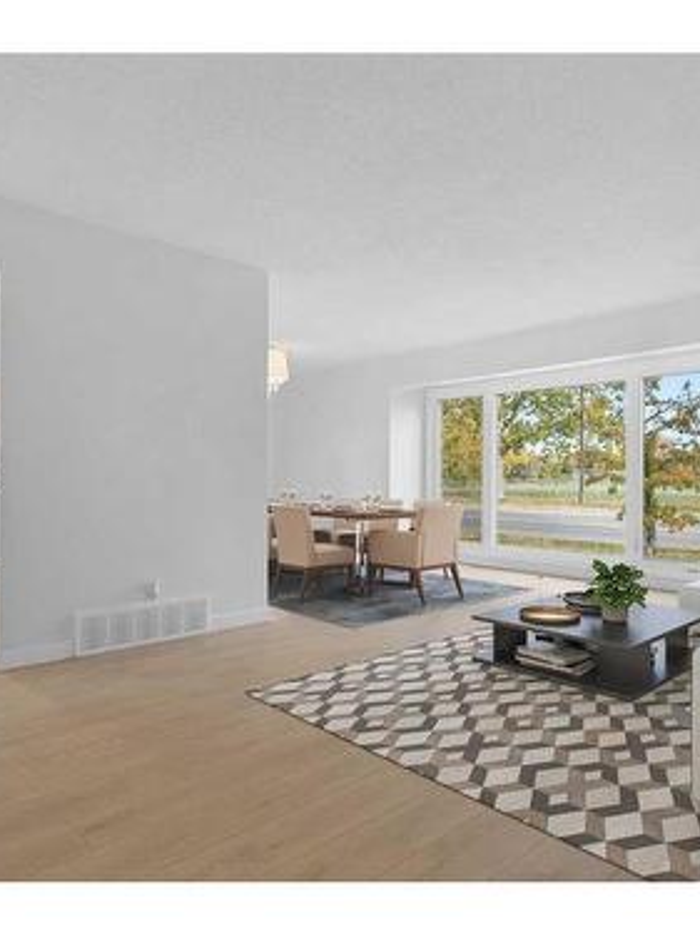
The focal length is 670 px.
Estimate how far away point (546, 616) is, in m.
3.541
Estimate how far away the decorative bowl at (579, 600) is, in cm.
371.8
